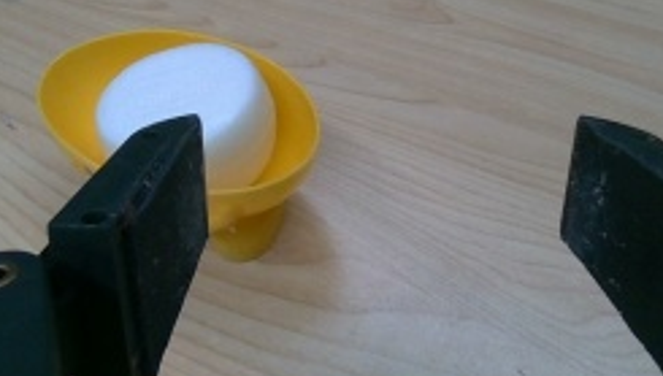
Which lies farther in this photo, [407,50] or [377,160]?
[407,50]

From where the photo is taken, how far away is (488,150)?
10.62 inches

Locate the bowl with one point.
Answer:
[277, 169]

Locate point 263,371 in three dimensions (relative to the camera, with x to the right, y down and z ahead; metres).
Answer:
(-0.024, 0.066, 0.219)

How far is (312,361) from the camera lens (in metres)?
0.22

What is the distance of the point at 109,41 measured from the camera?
257 millimetres

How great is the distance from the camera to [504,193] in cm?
25.5

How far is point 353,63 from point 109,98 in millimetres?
137

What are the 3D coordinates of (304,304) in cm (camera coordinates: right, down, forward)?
(-1.0, 4.5, 23.3)

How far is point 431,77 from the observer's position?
30.1 cm

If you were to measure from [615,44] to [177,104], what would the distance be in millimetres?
231

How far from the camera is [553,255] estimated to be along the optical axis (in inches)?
9.28

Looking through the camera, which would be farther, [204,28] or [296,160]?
[204,28]

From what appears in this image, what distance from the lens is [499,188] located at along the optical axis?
257 millimetres

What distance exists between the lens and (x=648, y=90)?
0.28 metres

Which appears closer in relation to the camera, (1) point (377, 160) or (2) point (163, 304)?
(2) point (163, 304)

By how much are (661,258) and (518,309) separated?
152 millimetres

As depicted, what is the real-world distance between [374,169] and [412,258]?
0.160 feet
